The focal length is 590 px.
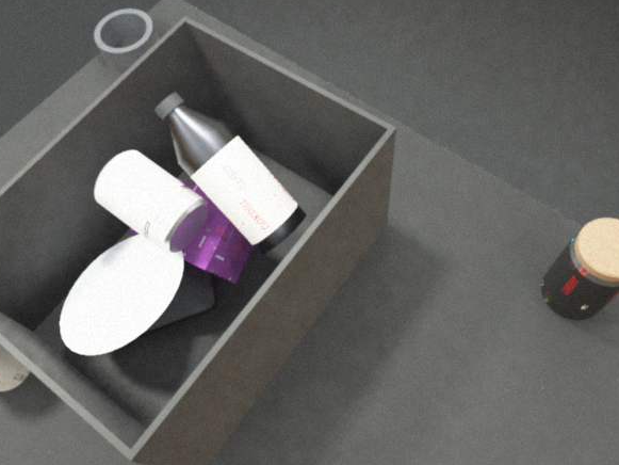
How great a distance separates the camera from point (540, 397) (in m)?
0.693

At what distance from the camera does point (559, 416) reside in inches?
26.87

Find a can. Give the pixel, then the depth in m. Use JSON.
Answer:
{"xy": [150, 201], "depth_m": 0.632}

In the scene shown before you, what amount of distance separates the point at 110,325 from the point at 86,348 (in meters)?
0.036

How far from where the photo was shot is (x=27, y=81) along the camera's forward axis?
2054mm

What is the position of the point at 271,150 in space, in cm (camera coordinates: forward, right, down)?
(84.3, -5.5, -11.7)

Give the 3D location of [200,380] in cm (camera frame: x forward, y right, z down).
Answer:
(52.1, -9.6, 13.0)

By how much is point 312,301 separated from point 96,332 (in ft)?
0.821

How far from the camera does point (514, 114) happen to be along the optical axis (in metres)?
1.842

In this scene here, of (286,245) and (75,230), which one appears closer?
(75,230)

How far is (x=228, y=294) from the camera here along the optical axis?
0.776 m

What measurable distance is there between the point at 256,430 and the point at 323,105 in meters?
0.387

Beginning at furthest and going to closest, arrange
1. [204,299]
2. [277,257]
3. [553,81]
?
[553,81] > [277,257] > [204,299]

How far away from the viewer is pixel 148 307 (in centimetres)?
66.8

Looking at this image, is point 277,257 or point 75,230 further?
point 277,257

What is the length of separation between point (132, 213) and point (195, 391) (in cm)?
21.8

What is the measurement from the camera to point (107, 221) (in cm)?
78.0

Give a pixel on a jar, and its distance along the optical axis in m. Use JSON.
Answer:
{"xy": [593, 268], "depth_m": 0.614}

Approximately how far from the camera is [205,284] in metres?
0.741

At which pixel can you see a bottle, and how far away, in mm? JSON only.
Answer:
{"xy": [231, 175], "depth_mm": 612}
